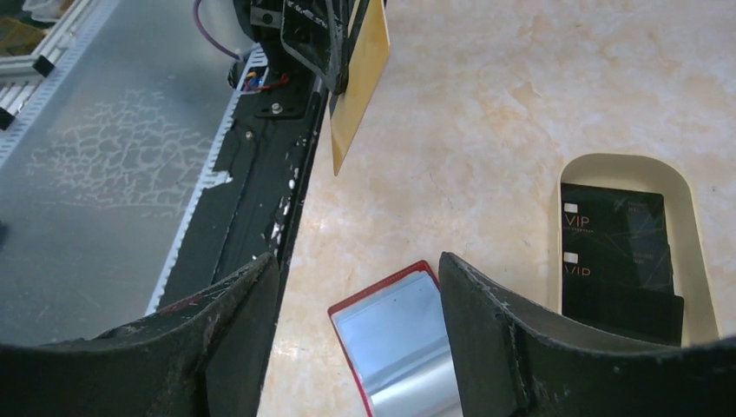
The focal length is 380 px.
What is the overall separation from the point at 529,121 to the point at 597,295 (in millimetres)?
203

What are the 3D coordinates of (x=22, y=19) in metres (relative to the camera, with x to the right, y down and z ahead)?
(-2.178, -1.205, 2.344)

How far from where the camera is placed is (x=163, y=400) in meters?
0.064

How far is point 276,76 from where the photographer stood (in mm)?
521

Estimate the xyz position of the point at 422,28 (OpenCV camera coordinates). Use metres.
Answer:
(0.076, -0.259, 0.530)

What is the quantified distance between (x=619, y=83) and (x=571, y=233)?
211 millimetres

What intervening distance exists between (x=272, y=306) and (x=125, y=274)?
1.176 feet

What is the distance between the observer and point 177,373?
0.069 m

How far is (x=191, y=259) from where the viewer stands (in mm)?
404

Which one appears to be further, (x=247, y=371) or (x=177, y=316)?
(x=247, y=371)

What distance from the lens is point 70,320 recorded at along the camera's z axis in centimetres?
39.5

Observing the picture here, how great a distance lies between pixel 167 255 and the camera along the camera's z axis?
412mm

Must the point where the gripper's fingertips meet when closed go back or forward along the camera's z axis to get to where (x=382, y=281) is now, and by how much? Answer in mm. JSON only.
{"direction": "forward", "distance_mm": 202}

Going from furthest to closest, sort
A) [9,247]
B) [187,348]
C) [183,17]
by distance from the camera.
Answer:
[183,17]
[9,247]
[187,348]

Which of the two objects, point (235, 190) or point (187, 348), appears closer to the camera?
point (187, 348)

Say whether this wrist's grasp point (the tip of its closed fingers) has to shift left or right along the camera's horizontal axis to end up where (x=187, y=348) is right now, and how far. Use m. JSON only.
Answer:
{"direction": "left", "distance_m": 0.031}

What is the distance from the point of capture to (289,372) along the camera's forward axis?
333mm

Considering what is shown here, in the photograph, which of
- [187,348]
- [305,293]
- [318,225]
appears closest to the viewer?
[187,348]

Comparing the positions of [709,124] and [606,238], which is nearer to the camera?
[606,238]

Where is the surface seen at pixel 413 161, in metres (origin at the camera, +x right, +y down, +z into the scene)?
(0.050, -0.056, 0.419)

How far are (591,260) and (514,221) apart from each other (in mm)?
74

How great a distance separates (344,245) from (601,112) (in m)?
0.312

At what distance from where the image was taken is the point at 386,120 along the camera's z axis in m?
0.457

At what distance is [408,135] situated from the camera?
439 mm

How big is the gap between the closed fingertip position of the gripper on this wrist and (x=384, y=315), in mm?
197

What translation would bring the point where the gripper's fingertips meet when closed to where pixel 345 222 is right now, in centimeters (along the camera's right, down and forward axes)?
(-2.0, -0.8, 24.8)

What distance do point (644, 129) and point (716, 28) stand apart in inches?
7.02
